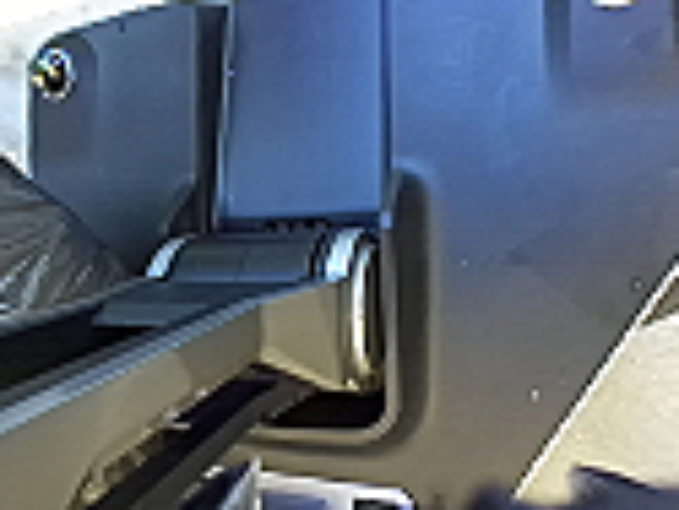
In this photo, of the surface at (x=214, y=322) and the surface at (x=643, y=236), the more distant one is the surface at (x=643, y=236).
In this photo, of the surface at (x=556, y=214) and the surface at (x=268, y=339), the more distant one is the surface at (x=556, y=214).
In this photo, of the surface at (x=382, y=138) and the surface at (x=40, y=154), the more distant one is the surface at (x=40, y=154).
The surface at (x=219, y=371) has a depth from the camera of 9 in.
